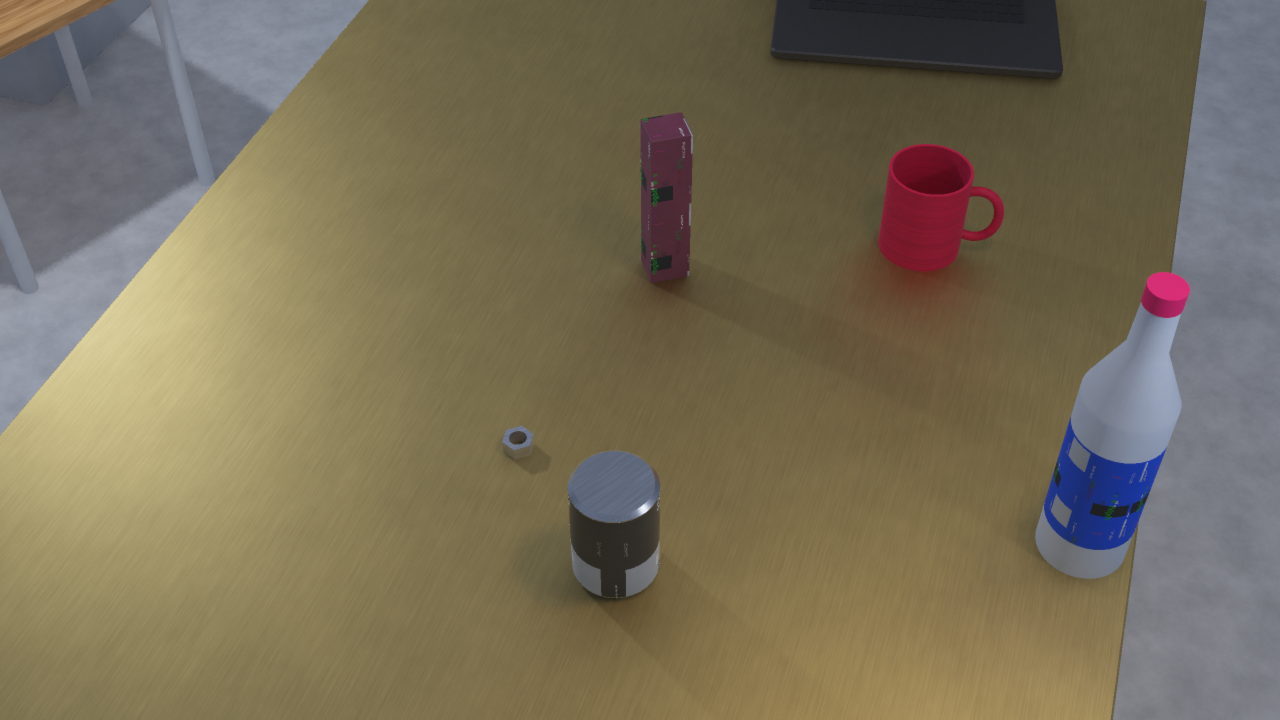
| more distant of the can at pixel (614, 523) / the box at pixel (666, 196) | the box |
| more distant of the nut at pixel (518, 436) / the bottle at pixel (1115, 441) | the nut |
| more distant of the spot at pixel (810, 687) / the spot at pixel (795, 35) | the spot at pixel (795, 35) |
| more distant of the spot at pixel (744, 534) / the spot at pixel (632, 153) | the spot at pixel (632, 153) |
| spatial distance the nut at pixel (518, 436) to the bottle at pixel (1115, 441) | 0.5m |
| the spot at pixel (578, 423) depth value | 1.4m |
